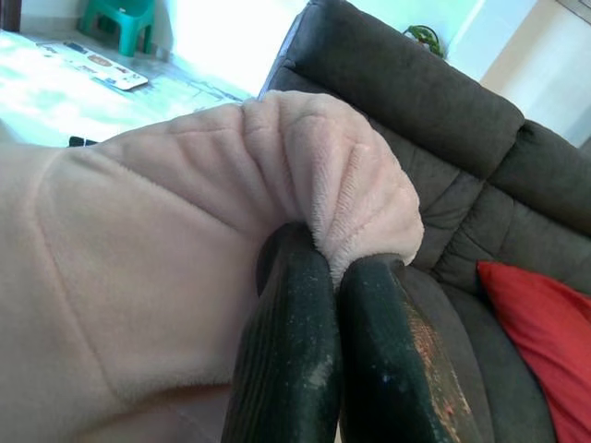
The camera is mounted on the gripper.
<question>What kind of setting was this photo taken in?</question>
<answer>It was taken indoors, in what looks like a living room with a sofa.</answer>
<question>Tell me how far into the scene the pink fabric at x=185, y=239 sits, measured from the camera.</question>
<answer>10.3 centimetres</answer>
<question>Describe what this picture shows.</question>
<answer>A gripper with dark fingers pinches a soft, pale pink fabric item in front of a dark grey sofa with a red cushion, while a green plastic stool stands in the background.</answer>
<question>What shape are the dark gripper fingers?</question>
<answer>They are long and narrow with rounded tips.</answer>
